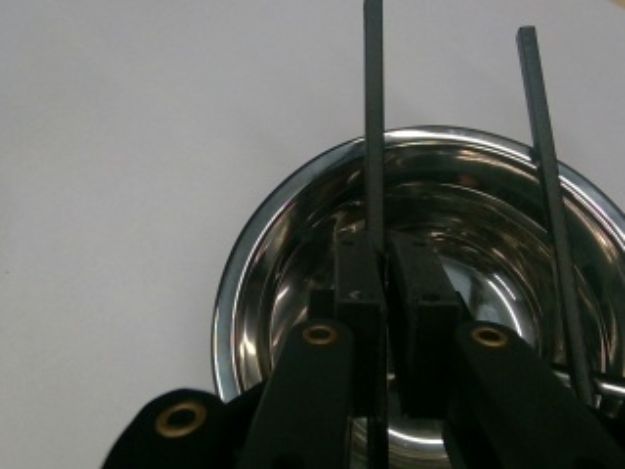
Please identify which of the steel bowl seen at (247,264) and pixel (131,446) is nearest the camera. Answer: pixel (131,446)
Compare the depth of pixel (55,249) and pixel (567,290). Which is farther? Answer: pixel (55,249)
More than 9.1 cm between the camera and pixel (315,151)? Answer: Yes.
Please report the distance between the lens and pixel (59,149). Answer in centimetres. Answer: 23.8
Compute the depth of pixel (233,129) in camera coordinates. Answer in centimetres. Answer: 22.8
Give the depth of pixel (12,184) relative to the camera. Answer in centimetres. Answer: 23.3
